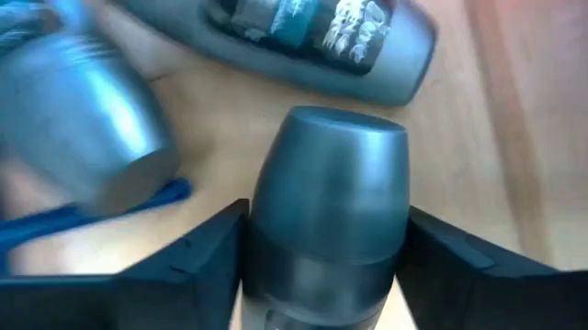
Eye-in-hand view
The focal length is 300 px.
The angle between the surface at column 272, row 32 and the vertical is 55°.
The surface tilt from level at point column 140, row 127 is 31°.
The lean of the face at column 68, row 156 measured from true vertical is 78°.
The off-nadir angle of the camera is 5°.
